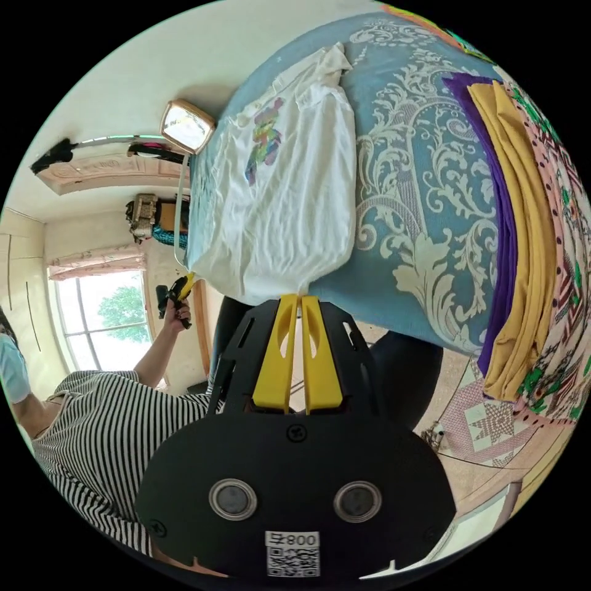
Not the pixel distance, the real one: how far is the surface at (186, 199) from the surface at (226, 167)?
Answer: Approx. 197.0 centimetres
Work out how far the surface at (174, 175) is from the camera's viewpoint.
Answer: Approx. 134.2 centimetres
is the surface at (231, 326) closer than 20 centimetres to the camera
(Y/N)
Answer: N
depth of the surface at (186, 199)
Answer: Approx. 176.6 centimetres
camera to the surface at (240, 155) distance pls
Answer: Approx. 40.6 centimetres
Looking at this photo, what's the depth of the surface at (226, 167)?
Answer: Approx. 48.1 centimetres
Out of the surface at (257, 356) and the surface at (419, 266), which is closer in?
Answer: The surface at (257, 356)
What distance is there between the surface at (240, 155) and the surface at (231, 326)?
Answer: Approx. 52.0 centimetres
